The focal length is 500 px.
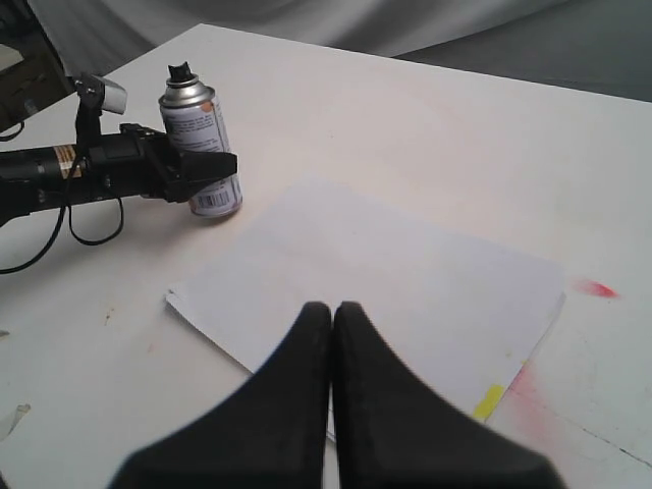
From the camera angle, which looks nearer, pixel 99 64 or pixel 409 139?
pixel 409 139

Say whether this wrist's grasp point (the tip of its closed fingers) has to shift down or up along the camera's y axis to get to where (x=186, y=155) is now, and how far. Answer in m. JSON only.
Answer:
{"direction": "up", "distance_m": 0.103}

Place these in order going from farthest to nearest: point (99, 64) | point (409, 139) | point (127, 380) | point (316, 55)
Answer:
point (99, 64)
point (316, 55)
point (409, 139)
point (127, 380)

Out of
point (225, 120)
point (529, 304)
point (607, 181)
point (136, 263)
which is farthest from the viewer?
point (225, 120)

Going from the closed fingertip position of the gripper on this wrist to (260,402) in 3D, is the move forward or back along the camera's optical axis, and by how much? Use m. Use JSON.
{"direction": "back", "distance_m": 0.048}

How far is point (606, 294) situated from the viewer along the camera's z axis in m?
0.415

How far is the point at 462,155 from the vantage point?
584mm

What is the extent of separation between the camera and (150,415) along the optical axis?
1.386 feet

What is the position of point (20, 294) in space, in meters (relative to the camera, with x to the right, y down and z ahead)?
(-0.341, 0.078, 0.569)

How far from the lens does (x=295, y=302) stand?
1.559 ft

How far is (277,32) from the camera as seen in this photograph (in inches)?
51.94

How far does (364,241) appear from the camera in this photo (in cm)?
51.4

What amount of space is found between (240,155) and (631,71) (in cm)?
66.5

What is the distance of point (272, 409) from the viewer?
71mm

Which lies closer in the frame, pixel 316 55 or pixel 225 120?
pixel 225 120

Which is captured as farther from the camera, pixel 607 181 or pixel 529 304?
pixel 607 181

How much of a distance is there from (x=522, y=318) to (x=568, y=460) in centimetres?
11.3

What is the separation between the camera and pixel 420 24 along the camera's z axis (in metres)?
1.034

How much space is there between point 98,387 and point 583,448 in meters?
0.392

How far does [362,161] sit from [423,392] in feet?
1.807

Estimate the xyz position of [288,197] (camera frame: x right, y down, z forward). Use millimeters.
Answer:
(-43, -33, 593)

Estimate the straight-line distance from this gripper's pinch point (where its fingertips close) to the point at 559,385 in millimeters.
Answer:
312

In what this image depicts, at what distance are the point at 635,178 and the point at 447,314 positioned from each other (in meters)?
0.243

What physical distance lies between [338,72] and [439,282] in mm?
459

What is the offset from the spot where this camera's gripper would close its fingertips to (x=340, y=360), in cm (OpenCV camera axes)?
(0.1, -0.8, -2.6)

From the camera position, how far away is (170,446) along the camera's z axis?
59 mm

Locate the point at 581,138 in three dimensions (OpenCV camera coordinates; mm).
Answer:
(283, -96, 559)
